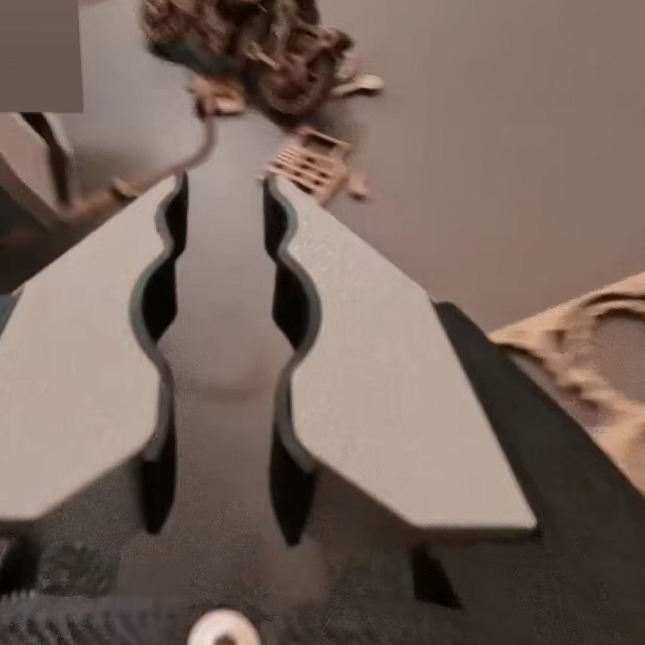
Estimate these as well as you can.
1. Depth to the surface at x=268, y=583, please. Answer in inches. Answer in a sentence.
The surface at x=268, y=583 lies at roughly 7 inches from the camera.
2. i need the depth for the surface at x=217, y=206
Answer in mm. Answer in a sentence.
The range from the camera to the surface at x=217, y=206 is 235 millimeters.
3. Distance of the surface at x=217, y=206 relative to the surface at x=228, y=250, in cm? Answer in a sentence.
Taking depth into account, the surface at x=228, y=250 and the surface at x=217, y=206 are 2 centimeters apart.
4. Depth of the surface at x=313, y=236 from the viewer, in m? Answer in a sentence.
The surface at x=313, y=236 sits 0.11 meters from the camera.
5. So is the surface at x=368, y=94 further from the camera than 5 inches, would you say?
yes
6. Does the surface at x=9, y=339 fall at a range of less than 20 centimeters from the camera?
yes
